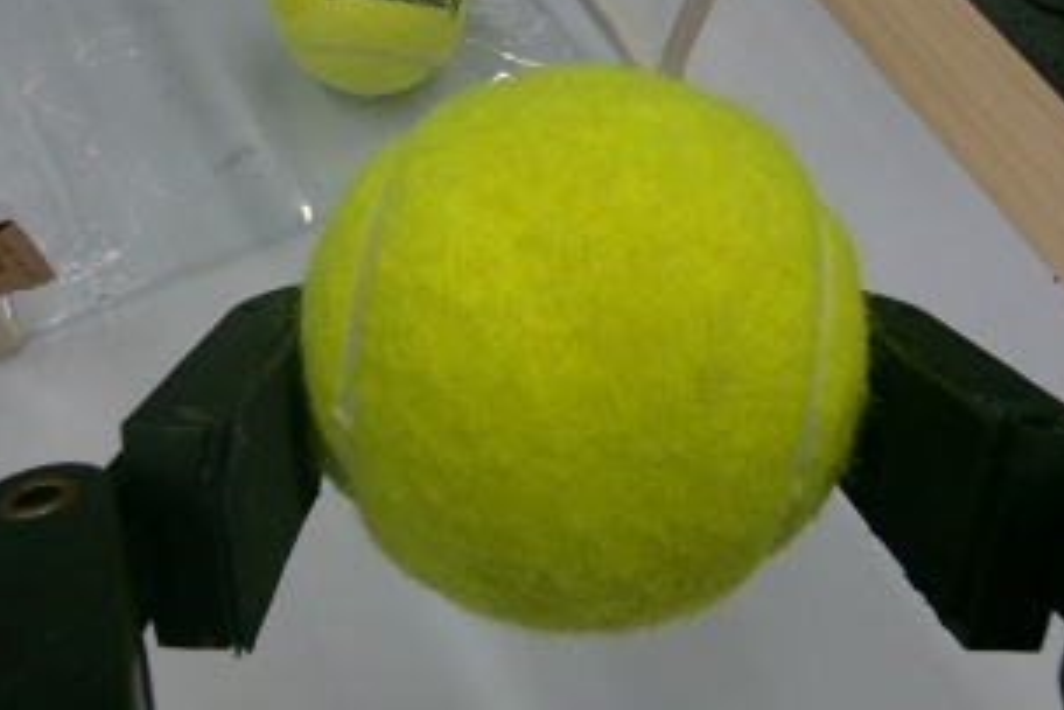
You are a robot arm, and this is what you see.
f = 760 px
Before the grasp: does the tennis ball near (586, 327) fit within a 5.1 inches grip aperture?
yes
